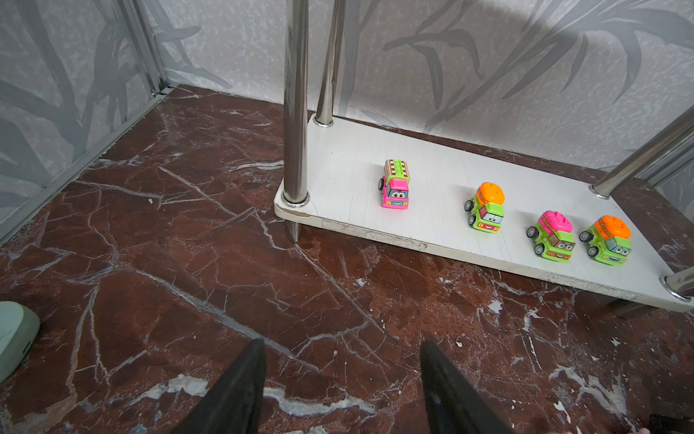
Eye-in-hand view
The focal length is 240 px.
the pink-cab truck seen at (394, 183) offset from the gripper tips along pointing direction = 19.3 centimeters
fingertip-to-pink-cab truck seen at (394, 183) lateral offset = right by 5.6 centimeters
